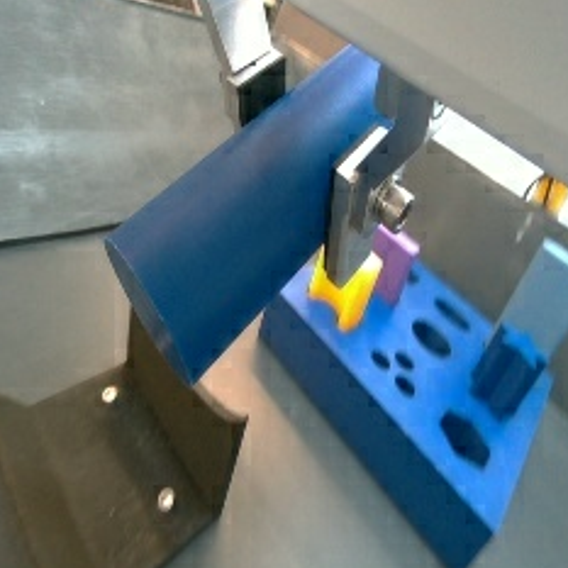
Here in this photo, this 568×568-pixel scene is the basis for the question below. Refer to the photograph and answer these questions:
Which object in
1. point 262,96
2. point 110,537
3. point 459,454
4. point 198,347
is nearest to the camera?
point 198,347

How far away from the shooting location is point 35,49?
0.39 metres

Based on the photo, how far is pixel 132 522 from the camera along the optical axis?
0.23 meters

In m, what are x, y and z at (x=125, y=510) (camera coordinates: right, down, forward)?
(-0.097, 0.104, 0.230)

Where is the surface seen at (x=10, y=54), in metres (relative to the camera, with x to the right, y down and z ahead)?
(-0.268, -0.169, 0.371)

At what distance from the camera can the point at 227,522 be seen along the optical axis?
0.25 meters

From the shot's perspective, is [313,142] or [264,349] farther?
[264,349]

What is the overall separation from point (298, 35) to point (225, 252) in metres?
0.68

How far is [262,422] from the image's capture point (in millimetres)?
316

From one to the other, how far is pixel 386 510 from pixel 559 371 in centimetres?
31.7

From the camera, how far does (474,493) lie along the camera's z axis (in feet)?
0.88

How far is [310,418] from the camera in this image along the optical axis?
0.34 meters

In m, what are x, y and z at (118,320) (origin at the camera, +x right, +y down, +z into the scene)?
(-0.148, 0.024, 0.337)

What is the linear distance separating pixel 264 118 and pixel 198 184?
3.2 cm

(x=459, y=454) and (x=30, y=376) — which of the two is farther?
(x=459, y=454)

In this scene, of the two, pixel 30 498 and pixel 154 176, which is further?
pixel 154 176

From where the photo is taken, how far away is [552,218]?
1.558 feet

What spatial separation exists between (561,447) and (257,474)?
0.36 m

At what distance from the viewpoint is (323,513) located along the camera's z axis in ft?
0.92

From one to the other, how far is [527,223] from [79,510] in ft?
1.76

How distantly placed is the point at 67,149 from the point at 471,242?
20.00 inches

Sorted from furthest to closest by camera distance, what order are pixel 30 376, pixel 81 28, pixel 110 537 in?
pixel 81 28, pixel 30 376, pixel 110 537

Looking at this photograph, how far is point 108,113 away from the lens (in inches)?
16.91
